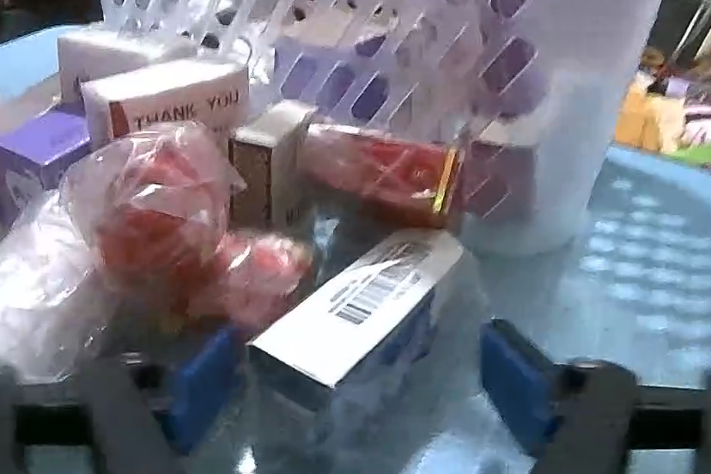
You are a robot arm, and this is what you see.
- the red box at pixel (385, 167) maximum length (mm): 48
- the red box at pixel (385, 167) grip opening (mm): 23
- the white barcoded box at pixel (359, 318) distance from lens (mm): 157
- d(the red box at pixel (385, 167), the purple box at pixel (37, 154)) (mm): 113
